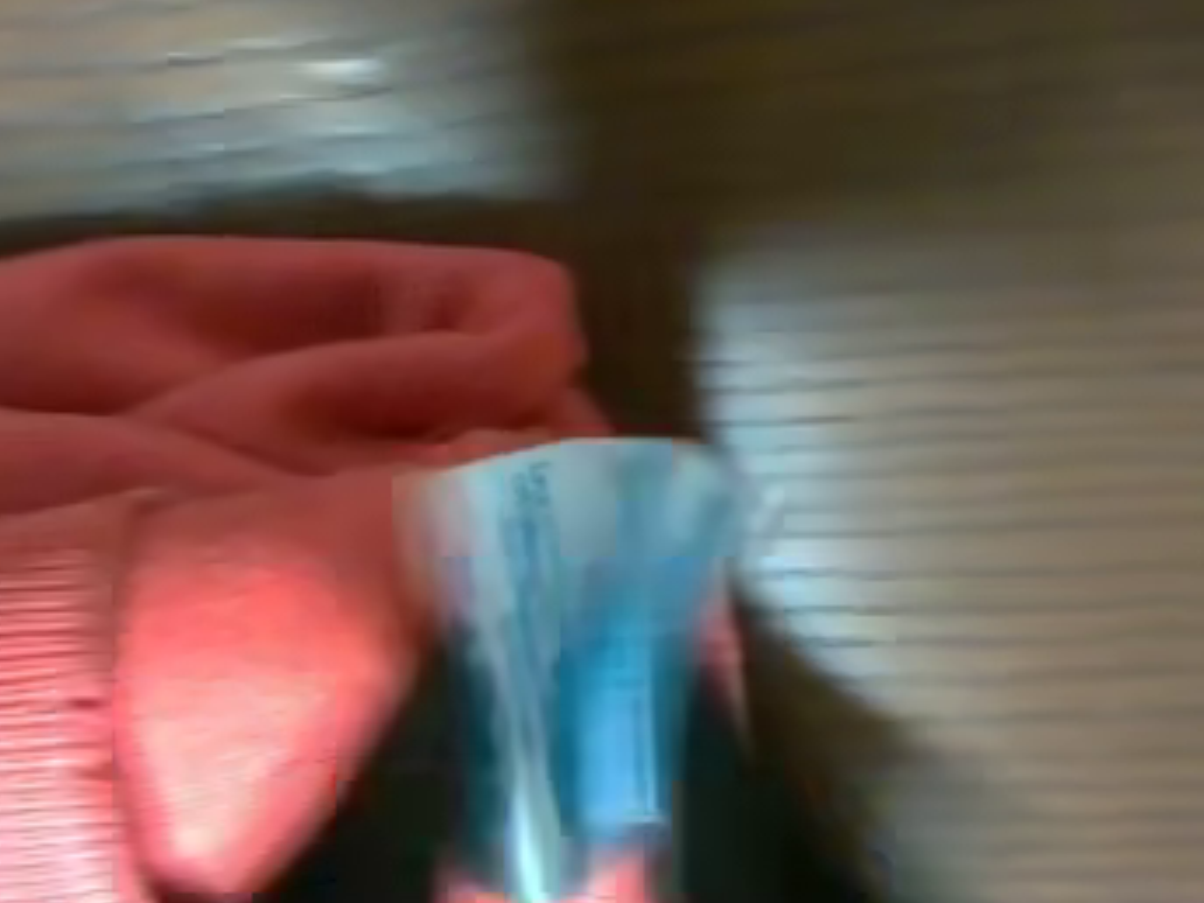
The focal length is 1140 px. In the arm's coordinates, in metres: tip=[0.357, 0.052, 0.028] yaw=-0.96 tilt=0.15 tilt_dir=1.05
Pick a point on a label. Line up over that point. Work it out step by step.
Label: at (579, 607)
Where the gripper would land: (547, 702)
Offset right in the image ~ 0.003 m
Offset up in the image ~ 0.013 m
Image right, in the arm's axes = (cos(yaw), sin(yaw)) = (cos(-0.96), sin(-0.96)) = (0.574, -0.819)
Image up, in the arm's axes = (-sin(yaw), cos(yaw)) = (0.819, 0.574)
Move = offset right * image right + offset up * image up = 0.003 * (0.574, -0.819) + 0.013 * (0.819, 0.574) = (0.012, 0.005) m
Goal = tip + move = (0.357, 0.052) + (0.012, 0.005) = (0.369, 0.057) m
Distance to move = sqrt(0.012**2 + 0.005**2) = 0.013 m
Lined up before the move (within 0.02 m)? 0.013 < 0.02, so yes
